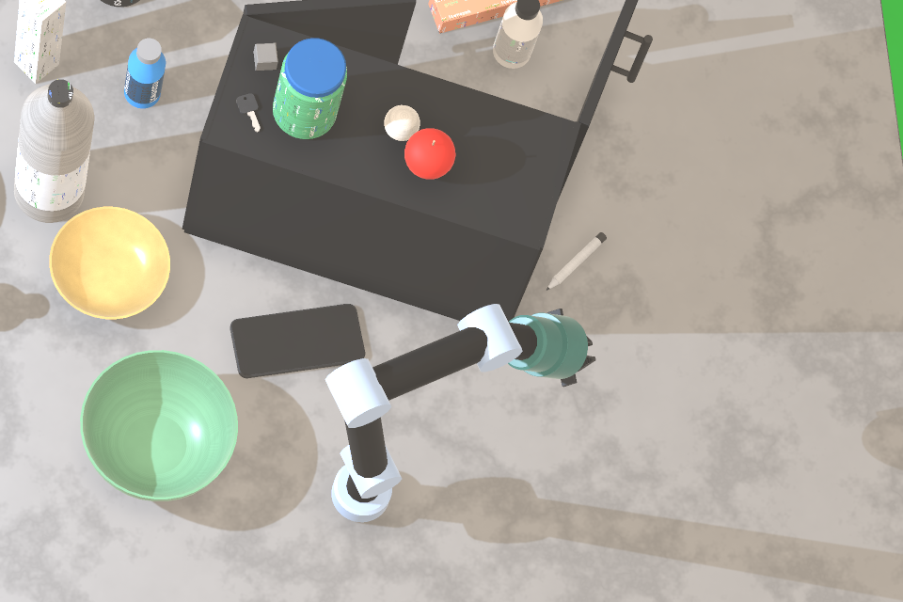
Side to side, the width of the bowl seen at column 158, row 425 is about 0.6 ft.
The bowl seen at column 158, row 425 lies at roughly 16.8 ft from the camera.
From the viewpoint of this photo, the box seen at column 39, row 37 is 16.9 ft away.
A string stretched from the bowl seen at column 158, row 425 to the box seen at column 39, row 37 would measure 1.6 ft.
Measured from the camera, the bottle seen at column 53, row 151 is 16.4 ft away.
